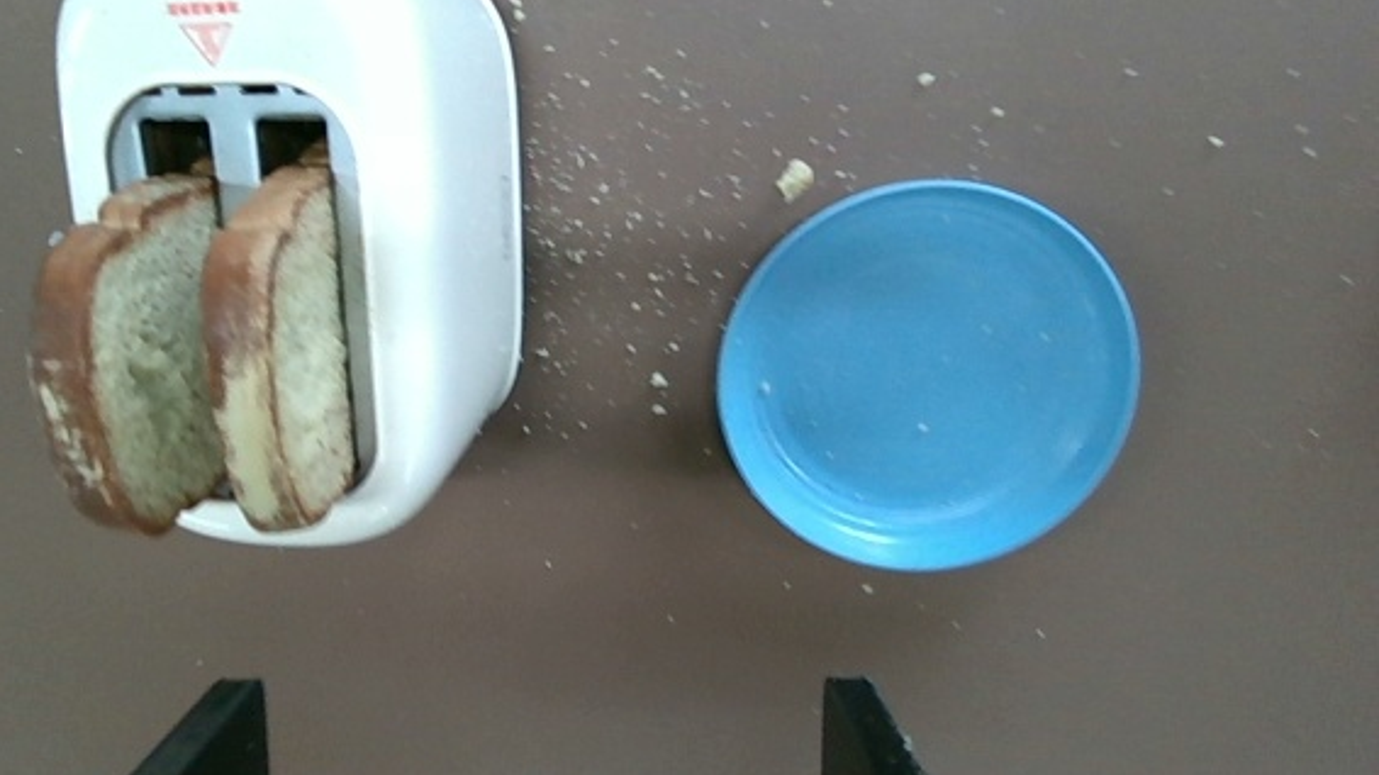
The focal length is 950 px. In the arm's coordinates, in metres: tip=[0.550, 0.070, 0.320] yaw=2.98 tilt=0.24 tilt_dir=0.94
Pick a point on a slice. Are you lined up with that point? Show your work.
Slice: pixel (120, 381)
Spot straight below the gripper: (657, 269)
Gap right in the picture ≈ -0.149 m
Gap up in the picture ≈ 0.015 m, after correcting for the viewing angle (in raw pixels, the point is below the landing spot)
Picture right, in the arm's axes = (cos(yaw), sin(yaw)) = (cos(2.98), sin(2.98)) = (-0.987, 0.161)
Picture up, in the arm's axes = (-sin(yaw), cos(yaw)) = (-0.161, -0.987)
Move = gap right × picture right + gap up × picture up = -0.149 × (-0.987, 0.161) + 0.015 × (-0.161, -0.987) = (0.145, -0.039) m
Goal = tip + move = (0.550, 0.070) + (0.145, -0.039) = (0.695, 0.031) m
Length of the move = √(0.145² + (-0.039)²) = 0.150 m
Lined up (within 0.02 m)? 0.150 ≥ 0.02, so no
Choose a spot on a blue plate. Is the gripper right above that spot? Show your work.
Blue plate: pixel (931, 357)
Spot straight below the gripper: (657, 269)
Gap right in the picture ≈ 0.137 m
Gap up in the picture ≈ -0.043 m
Picture right, in the arm's axes = (cos(yaw), sin(yaw)) = (cos(2.98), sin(2.98)) = (-0.987, 0.161)
Picture up, in the arm's axes = (-sin(yaw), cos(yaw)) = (-0.161, -0.987)
Move = gap right × picture right + gap up × picture up = 0.137 × (-0.987, 0.161) + (-0.043) × (-0.161, -0.987) = (-0.128, 0.064) m
Goal = tip + move = (0.550, 0.070) + (-0.128, 0.064) = (0.422, 0.134) m
Length of the move = √((-0.128)² + 0.064²) = 0.143 m
Lined up (within 0.02 m)? 0.143 ≥ 0.02, so no
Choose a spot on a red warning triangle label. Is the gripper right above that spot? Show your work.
Red warning triangle label: pixel (205, 37)
Spot straight below the gripper: (657, 269)
Gap right in the picture ≈ -0.135 m
Gap up in the picture ≈ 0.114 m
Picture right, in the arm's axes = (cos(yaw), sin(yaw)) = (cos(2.98), sin(2.98)) = (-0.987, 0.161)
Picture up, in the arm's axes = (-sin(yaw), cos(yaw)) = (-0.161, -0.987)
Move = gap right × picture right + gap up × picture up = -0.135 × (-0.987, 0.161) + 0.114 × (-0.161, -0.987) = (0.115, -0.134) m
Goal = tip + move = (0.550, 0.070) + (0.115, -0.134) = (0.665, -0.064) m
Length of the move = √(0.115² + (-0.134)²) = 0.177 m
Lined up (within 0.02 m)? 0.177 ≥ 0.02, so no
